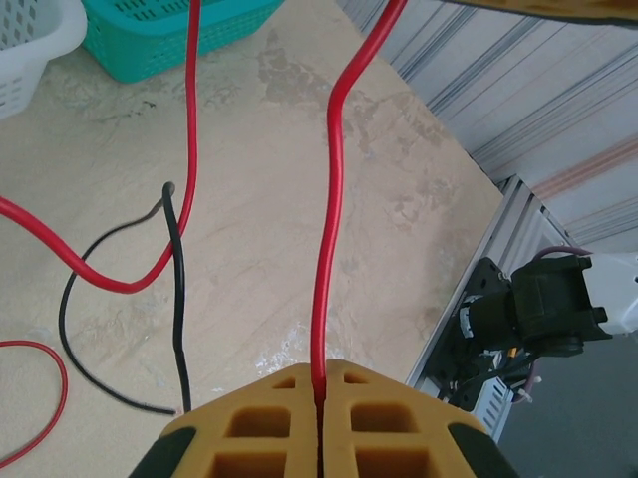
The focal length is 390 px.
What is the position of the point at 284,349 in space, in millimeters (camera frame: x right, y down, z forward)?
(-27, 100, 346)

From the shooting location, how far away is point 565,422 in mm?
484

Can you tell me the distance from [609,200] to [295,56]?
52.1 cm

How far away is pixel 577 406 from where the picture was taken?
507mm

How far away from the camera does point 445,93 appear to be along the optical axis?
64.0cm

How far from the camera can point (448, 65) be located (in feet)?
2.005

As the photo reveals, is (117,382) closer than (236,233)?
Yes

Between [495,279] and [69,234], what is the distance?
1.590 feet

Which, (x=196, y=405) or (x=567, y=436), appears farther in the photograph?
(x=567, y=436)

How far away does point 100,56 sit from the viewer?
0.334 m

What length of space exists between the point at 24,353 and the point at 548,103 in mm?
677

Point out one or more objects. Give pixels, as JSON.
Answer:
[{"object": "black cable", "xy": [177, 300]}]

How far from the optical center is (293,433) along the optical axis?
62 millimetres

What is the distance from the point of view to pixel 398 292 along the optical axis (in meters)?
0.434

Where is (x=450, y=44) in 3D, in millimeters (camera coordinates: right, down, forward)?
(208, -296, 593)

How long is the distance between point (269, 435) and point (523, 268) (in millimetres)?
375

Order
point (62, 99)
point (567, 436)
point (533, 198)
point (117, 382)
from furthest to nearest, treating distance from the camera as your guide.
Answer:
point (533, 198) > point (567, 436) > point (62, 99) > point (117, 382)

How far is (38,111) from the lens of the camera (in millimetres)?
317
